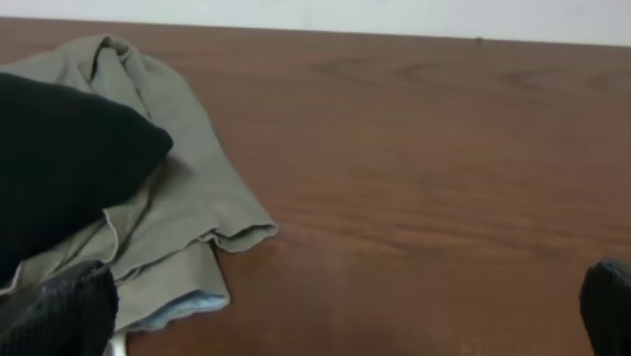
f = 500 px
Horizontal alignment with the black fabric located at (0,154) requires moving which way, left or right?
left

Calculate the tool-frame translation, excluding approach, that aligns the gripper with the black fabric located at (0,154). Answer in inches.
6.7 to the left / 2.1 down

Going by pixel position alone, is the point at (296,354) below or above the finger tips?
below

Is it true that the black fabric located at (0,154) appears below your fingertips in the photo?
no

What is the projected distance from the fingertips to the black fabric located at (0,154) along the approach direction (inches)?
5.3

